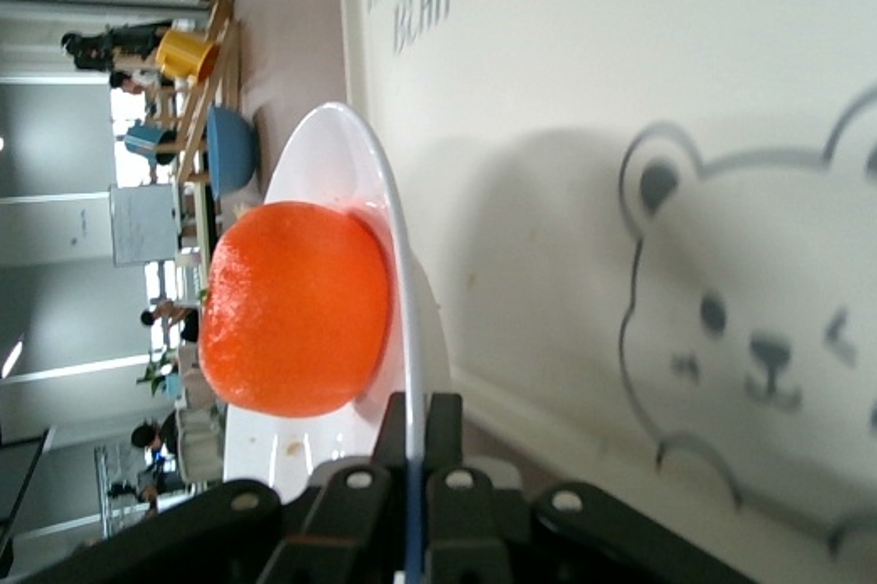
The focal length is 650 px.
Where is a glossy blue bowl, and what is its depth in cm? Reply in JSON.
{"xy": [229, 138], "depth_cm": 88.5}
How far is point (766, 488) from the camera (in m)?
0.154
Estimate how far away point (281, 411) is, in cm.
19.9
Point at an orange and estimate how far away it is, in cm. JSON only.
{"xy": [297, 303], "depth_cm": 19.1}
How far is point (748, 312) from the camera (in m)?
0.156
